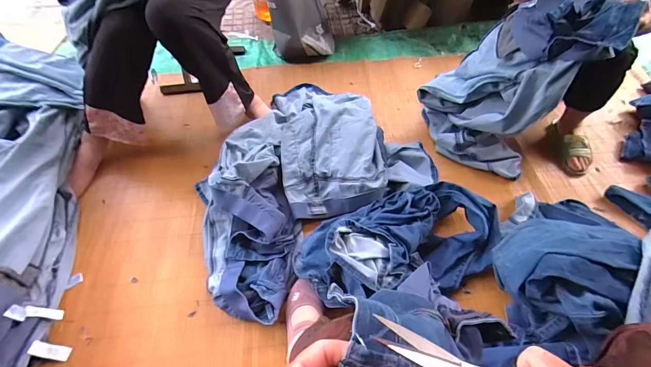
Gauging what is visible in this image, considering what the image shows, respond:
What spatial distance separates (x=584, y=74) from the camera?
881 millimetres

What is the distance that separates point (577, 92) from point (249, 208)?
36.85 inches

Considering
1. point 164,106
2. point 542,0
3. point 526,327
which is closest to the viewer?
point 526,327

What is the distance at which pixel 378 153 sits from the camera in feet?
3.167

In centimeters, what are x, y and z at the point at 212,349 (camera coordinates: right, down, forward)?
(-24.7, 36.1, 73.2)

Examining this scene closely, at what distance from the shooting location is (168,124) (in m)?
1.232

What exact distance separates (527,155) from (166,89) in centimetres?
131.5

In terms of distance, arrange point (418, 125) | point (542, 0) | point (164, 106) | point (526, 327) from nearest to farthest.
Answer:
point (526, 327) → point (542, 0) → point (418, 125) → point (164, 106)

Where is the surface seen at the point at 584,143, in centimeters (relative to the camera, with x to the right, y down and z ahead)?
(75.1, -11.6, 97.0)

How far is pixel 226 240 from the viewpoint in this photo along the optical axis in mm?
859

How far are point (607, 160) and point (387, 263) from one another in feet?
2.610

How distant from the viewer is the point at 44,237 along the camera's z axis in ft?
2.737

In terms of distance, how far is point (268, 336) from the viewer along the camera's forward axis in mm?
745

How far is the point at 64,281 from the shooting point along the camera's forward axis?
838 mm

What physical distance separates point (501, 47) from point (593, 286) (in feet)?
2.058

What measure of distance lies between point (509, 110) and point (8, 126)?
1.433 meters

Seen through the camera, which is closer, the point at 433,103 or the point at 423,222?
the point at 423,222

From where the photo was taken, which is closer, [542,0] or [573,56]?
[573,56]

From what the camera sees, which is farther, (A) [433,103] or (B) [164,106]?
(B) [164,106]

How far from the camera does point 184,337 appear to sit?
2.460ft

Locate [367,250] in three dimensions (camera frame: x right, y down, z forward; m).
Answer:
(0.094, 0.148, 0.740)

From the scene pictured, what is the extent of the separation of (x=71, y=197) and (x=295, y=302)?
0.759m

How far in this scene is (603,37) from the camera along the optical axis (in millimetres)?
723
